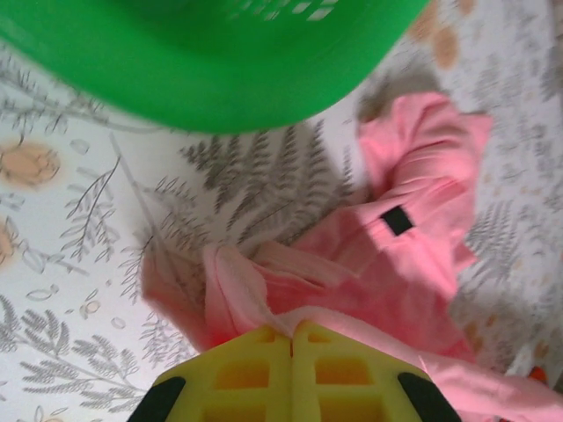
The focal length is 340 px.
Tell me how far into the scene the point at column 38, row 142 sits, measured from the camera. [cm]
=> Maybe 14.0 centimeters.
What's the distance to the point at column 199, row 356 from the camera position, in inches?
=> I'd say 2.8 inches.
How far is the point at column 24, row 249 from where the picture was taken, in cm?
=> Estimated at 14.7 centimeters.
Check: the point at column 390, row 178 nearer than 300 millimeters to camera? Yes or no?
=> yes
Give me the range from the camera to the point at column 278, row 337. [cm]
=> Roughly 8.1 centimeters from the viewpoint.
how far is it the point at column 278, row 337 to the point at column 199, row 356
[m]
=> ~0.019 meters
